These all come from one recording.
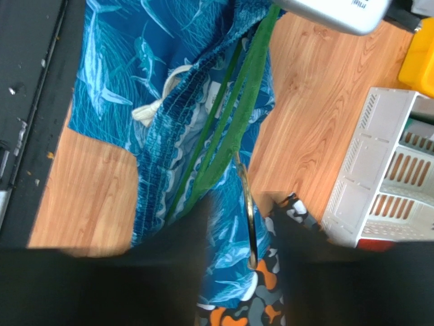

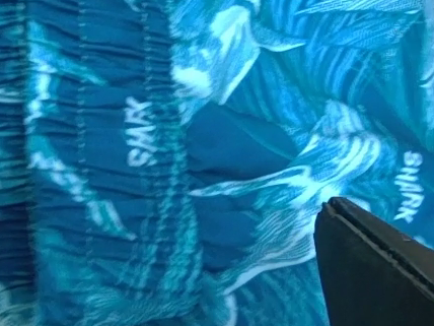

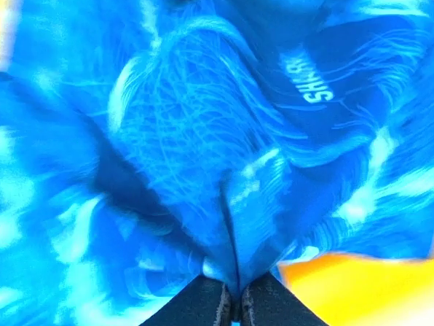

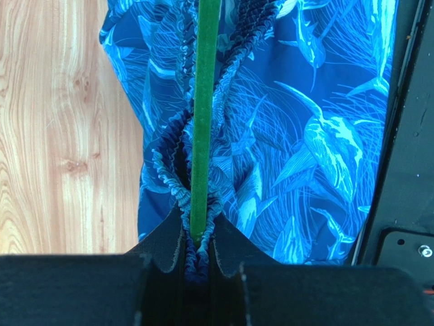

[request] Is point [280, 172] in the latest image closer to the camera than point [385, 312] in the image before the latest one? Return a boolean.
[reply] False
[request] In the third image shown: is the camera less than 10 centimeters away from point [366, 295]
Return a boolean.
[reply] False
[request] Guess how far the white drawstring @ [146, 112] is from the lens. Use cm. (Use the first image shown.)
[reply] Approximately 33.7 centimeters
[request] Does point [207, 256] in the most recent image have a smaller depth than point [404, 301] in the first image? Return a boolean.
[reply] False
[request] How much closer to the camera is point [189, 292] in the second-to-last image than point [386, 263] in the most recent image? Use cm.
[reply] 18.9 centimeters
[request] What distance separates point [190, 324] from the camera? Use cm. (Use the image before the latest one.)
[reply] Approximately 8.2 centimeters
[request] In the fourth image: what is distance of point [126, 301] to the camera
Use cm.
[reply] Approximately 3.0 centimeters
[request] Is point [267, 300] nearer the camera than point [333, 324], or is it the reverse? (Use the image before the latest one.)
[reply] Point [267, 300]
